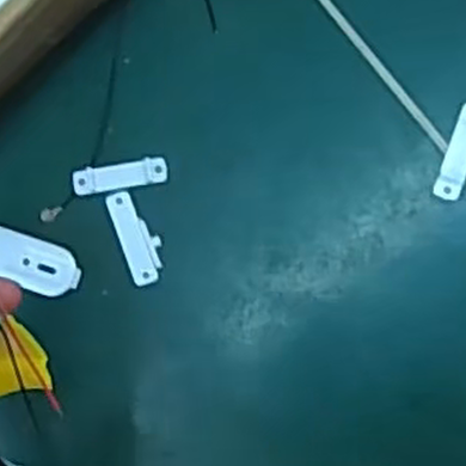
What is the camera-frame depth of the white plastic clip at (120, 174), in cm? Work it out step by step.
Opposite edges: (71, 184), (168, 168)
Real size across the line of sight: about 3.9 cm
Size in the image = sqrt((168 - 71)^2 + (184 - 168)^2) = 98 px
Focal length: about 910 px
Depth = focal length * real size / size in the image = 910 * 3.9 / 98 = 36.2 cm
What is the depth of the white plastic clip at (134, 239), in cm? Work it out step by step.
Opposite edges: (120, 191), (155, 284)
Real size across the line of sight: about 3.9 cm
Size in the image = sqrt((155 - 120)^2 + (284 - 191)^2) = 99 px
Depth = focal length * real size / size in the image = 910 * 3.9 / 99 = 35.8 cm
